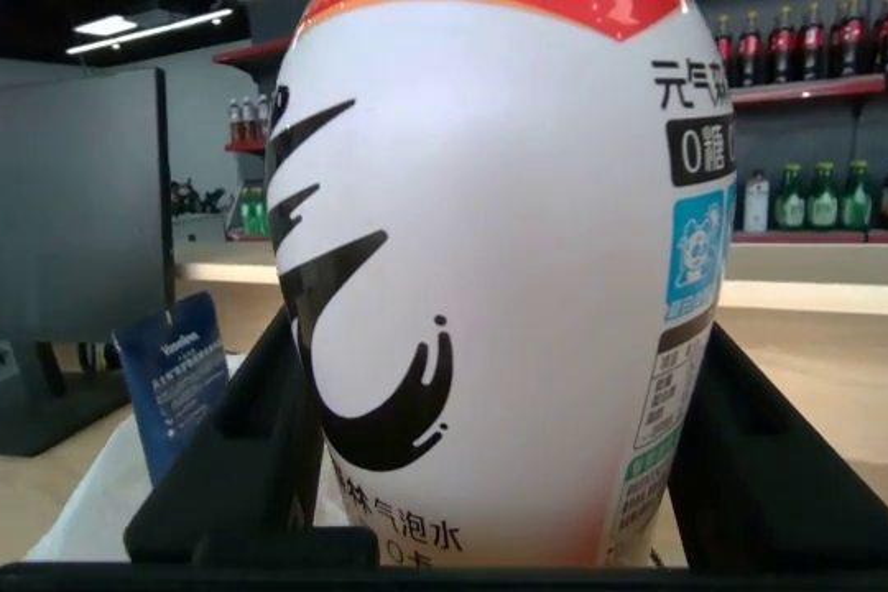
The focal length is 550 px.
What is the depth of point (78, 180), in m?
0.635
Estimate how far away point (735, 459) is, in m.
0.075
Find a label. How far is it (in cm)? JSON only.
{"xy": [755, 196], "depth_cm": 172.6}
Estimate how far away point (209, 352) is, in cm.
36.8
